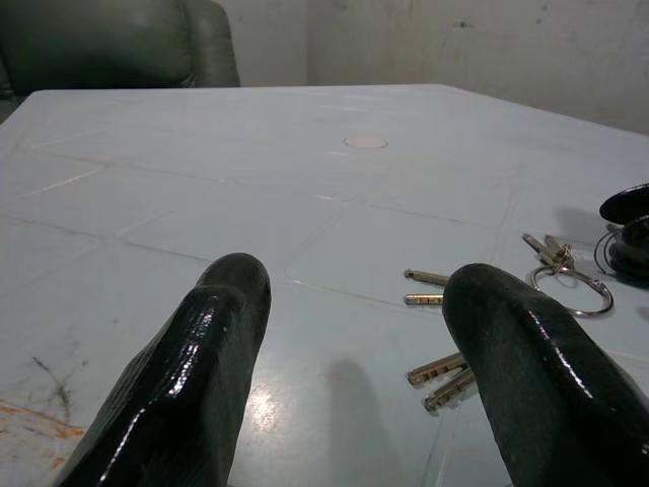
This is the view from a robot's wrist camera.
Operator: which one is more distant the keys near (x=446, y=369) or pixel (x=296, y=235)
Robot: Pixel (x=296, y=235) sits farther back.
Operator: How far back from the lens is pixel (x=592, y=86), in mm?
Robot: It's 815 mm away.
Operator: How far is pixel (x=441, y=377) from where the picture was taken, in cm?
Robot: Somewhere near 17.6 cm.
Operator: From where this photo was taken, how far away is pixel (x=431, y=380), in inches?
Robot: About 6.9 in from the camera.
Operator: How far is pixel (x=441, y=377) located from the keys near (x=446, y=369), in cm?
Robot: Around 0.5 cm.
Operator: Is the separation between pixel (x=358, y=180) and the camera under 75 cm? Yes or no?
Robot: yes
